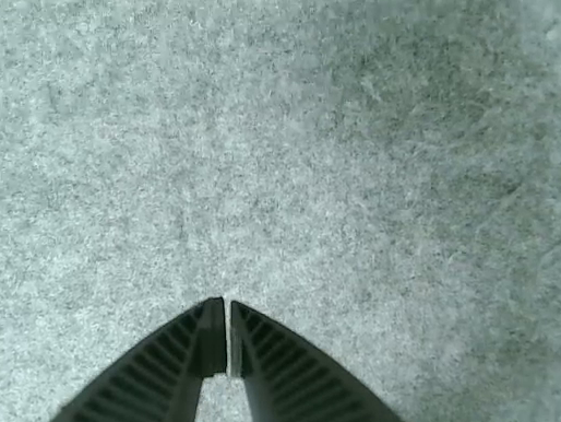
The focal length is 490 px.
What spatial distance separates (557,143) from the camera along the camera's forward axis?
0.24 m

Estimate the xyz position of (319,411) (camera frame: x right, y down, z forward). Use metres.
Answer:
(0.007, 0.036, 0.089)

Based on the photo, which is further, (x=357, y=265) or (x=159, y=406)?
(x=357, y=265)

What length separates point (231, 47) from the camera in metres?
0.23

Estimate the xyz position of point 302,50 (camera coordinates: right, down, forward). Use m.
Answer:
(0.010, -0.073, 0.230)

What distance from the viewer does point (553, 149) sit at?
0.774 ft

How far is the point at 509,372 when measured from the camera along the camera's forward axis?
0.25m

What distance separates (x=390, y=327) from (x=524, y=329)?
6.5 cm

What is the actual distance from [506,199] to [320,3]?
125 mm

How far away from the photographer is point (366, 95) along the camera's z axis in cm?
23.2

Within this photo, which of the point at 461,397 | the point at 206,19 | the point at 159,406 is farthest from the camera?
the point at 461,397

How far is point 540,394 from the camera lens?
254mm

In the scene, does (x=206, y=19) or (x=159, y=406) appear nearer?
(x=159, y=406)

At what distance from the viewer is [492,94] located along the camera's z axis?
9.13 inches

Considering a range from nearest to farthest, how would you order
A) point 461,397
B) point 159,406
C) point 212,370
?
point 159,406 < point 212,370 < point 461,397

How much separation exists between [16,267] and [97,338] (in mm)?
55

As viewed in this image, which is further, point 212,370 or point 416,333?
point 416,333

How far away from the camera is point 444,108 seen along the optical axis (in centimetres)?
23.3

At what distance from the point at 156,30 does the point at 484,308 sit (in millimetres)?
206

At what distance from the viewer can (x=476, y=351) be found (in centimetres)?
25.1

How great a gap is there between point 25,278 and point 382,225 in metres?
0.18

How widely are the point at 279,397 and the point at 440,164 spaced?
0.563 ft

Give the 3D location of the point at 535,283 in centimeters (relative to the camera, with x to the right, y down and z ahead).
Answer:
(12.3, 3.5, 24.6)
